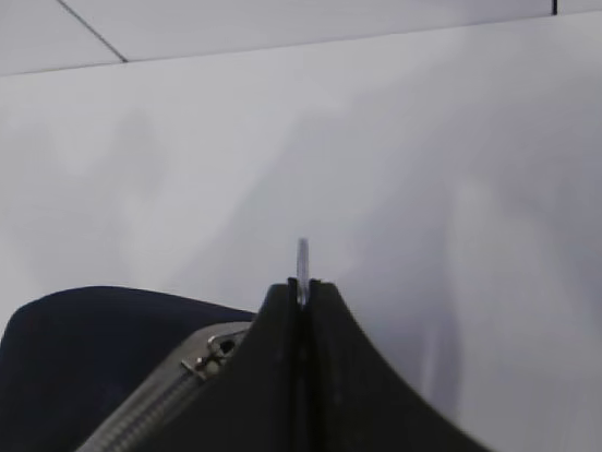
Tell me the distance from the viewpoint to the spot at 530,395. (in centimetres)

Around 28.6 centimetres

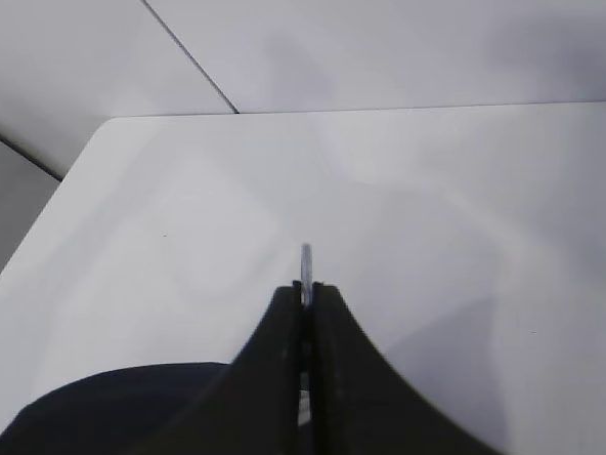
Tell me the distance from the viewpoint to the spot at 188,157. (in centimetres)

Around 59.3 centimetres

